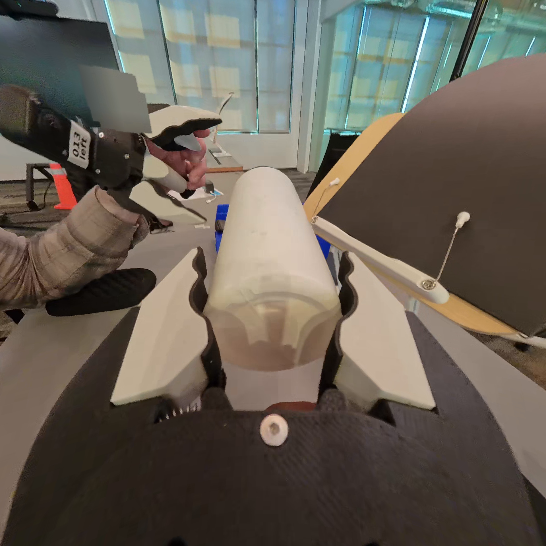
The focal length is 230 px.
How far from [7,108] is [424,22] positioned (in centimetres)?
704.5

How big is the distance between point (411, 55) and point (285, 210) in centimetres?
693.1

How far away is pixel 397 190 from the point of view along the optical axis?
31.0 cm

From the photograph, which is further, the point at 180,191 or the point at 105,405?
the point at 180,191

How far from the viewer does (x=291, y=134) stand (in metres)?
4.959

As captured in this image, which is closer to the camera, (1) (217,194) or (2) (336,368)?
(2) (336,368)

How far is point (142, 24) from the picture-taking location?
3.497m

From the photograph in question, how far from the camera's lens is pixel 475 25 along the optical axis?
1.147 m

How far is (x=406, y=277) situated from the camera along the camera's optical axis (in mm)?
238

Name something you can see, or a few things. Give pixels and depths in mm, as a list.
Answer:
- dark-backed chair (443, 207): 264 mm
- white bottle (266, 251): 105 mm
- orange cone (63, 188): 2911 mm

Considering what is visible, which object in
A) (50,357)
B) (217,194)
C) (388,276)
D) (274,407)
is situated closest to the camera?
(388,276)

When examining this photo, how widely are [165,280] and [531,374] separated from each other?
1.763 meters

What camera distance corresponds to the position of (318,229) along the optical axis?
356 mm

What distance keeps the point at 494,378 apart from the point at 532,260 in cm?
23.6

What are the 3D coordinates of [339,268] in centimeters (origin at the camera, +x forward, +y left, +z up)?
(41.6, -12.0, 0.9)

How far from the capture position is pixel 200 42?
12.490ft

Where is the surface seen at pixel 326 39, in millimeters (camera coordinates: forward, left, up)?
(4016, -940, 4086)

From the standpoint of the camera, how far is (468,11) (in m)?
3.925
